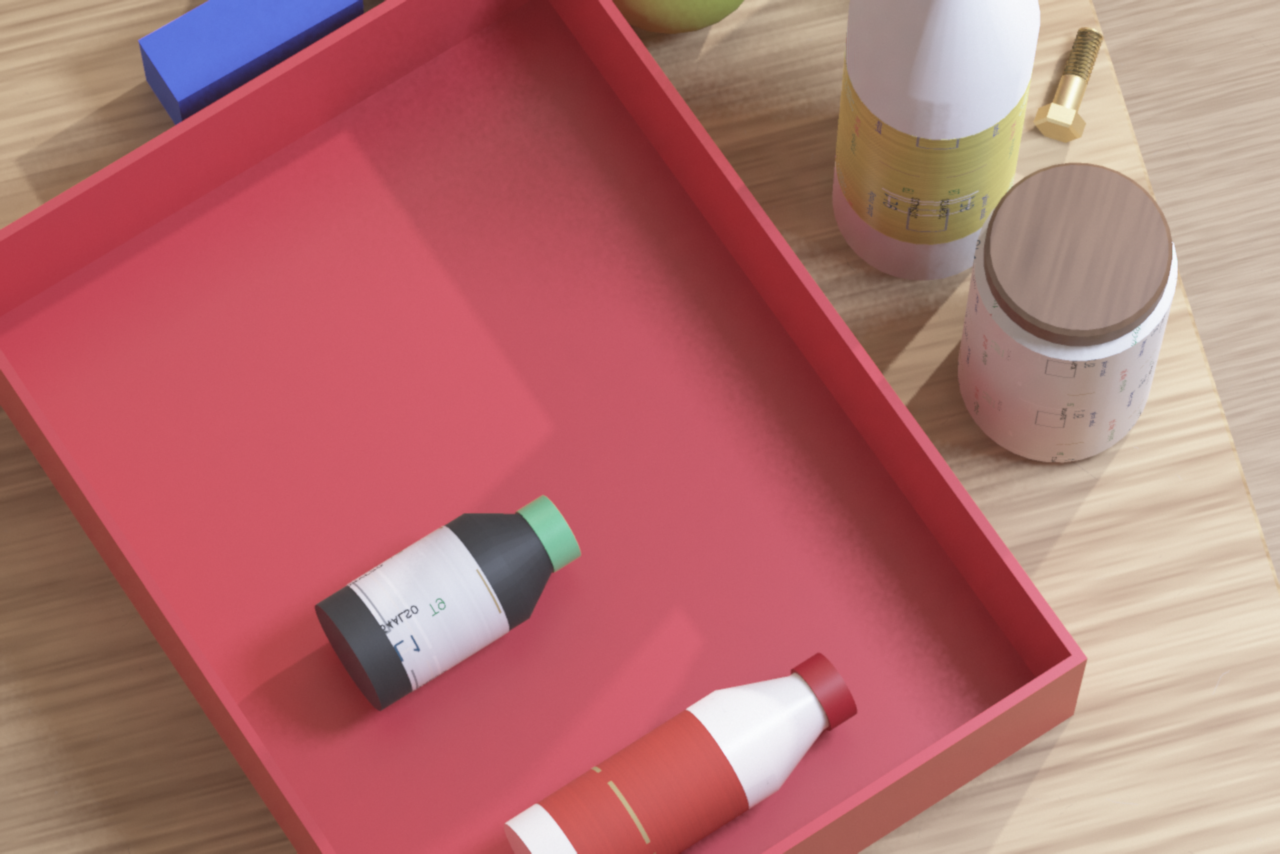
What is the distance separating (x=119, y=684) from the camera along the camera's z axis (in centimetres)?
231.1

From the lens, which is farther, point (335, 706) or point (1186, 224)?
point (1186, 224)

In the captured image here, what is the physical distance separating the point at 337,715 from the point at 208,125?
252mm

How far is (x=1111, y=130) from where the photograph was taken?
2.40 m

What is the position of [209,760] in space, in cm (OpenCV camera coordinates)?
(-17.8, 13.8, 229.9)

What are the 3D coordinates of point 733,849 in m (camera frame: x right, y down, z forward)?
(0.038, 0.173, 2.283)

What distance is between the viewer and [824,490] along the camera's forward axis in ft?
7.67

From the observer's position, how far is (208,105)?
2380 mm

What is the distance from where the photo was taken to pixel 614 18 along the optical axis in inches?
91.96

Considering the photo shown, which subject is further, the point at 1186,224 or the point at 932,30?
the point at 1186,224

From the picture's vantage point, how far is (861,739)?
2300 mm

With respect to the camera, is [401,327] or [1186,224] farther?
[1186,224]

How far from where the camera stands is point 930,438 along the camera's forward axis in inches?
92.51

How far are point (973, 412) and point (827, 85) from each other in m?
0.17

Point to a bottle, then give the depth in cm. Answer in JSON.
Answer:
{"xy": [444, 597], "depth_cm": 226.8}

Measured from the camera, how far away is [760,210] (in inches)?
90.75

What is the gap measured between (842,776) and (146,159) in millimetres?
386

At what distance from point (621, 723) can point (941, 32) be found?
12.97 inches
